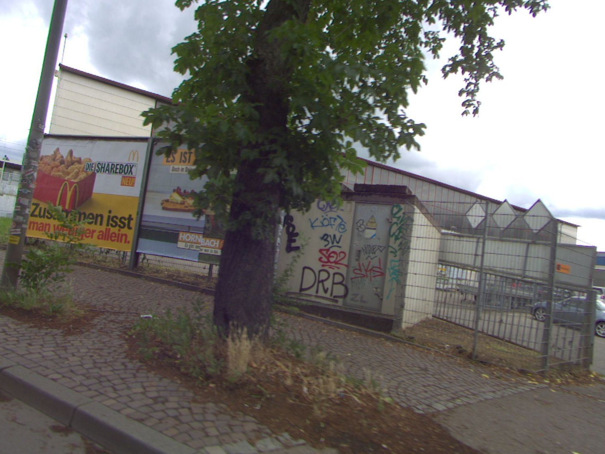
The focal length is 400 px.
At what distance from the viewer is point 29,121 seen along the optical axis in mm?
5557

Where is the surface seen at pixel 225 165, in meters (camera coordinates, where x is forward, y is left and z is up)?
(3.93, 0.74, 0.58)

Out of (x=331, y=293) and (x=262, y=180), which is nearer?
(x=262, y=180)

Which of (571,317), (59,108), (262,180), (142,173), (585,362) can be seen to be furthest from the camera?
(59,108)

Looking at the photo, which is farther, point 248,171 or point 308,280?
point 308,280

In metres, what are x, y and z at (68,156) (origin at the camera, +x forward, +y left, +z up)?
(10.60, 6.03, 1.75)

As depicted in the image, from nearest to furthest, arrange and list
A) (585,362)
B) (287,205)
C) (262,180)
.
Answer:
(262,180)
(287,205)
(585,362)

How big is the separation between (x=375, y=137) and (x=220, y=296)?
17.8ft

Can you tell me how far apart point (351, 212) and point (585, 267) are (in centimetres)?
443

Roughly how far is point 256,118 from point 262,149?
281 mm

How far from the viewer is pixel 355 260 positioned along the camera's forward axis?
8.10 metres

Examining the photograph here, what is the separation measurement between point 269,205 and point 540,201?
735cm

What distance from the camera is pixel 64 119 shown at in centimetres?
2311

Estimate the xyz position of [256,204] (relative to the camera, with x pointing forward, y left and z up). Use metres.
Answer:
(3.98, 0.45, 0.21)

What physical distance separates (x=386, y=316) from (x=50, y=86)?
6.41m

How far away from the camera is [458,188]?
38127 mm

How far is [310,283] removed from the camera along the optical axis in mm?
8463

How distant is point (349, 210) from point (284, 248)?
1.66 metres

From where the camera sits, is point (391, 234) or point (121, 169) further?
point (121, 169)

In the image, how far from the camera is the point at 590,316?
731cm

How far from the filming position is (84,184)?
1026cm

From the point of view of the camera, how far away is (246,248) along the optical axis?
4.01 meters

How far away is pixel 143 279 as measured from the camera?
9.07m
